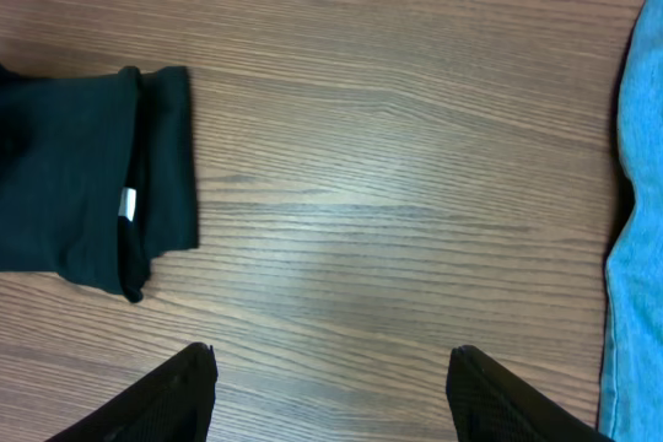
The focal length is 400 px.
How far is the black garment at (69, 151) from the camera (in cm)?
36.3
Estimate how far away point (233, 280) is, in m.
0.363
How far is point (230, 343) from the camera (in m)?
0.360
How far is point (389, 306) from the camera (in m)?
0.360
